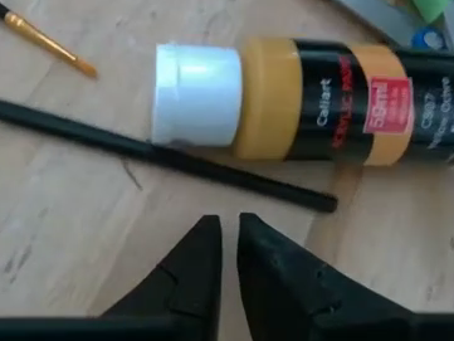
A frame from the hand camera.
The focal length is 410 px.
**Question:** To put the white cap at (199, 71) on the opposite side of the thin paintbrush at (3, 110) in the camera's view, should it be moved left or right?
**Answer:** left

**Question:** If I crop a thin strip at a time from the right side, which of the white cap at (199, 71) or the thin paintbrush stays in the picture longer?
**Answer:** the thin paintbrush

